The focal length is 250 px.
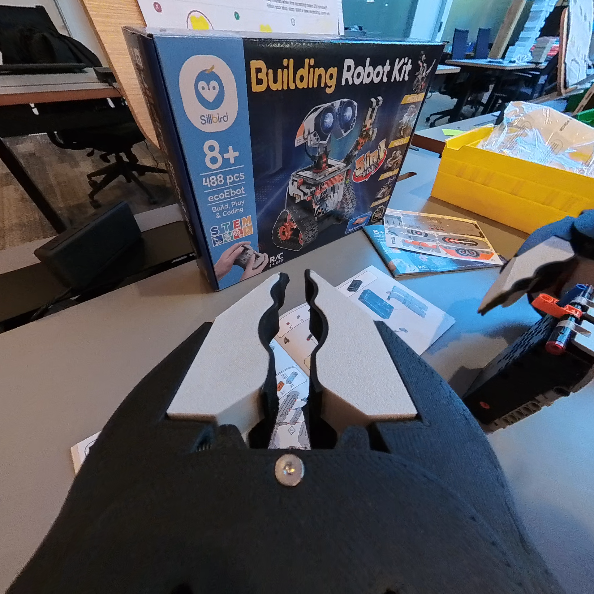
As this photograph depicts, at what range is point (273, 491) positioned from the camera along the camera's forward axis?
0.155 ft

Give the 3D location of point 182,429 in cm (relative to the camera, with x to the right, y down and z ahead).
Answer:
(-2.8, 3.3, 6.2)

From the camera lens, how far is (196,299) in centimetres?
30.4

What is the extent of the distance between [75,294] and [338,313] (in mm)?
350

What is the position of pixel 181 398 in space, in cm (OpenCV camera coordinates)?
(-3.2, 2.8, 6.8)

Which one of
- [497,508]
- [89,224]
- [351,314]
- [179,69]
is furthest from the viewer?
[89,224]

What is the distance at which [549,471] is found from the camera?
19.3 centimetres

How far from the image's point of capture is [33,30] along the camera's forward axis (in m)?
1.370

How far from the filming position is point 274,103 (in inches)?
8.30

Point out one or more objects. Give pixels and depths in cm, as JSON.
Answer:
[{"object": "yellow bin", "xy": [514, 186], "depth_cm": 41.2}, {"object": "sticker sheet", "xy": [434, 241], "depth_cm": 40.2}, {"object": "open instruction booklet", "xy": [395, 308], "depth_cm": 30.3}, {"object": "assembly", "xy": [527, 363], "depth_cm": 16.5}, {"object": "large robot kit box", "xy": [289, 144], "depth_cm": 24.3}]

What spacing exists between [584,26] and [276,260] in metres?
1.445

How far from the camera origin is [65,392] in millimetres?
223

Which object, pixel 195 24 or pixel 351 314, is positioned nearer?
pixel 351 314

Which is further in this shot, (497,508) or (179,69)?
(179,69)

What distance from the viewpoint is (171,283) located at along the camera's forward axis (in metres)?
0.321

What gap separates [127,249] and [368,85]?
1.212 feet

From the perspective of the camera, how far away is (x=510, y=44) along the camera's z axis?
168.22 inches

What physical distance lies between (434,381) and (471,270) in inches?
14.26
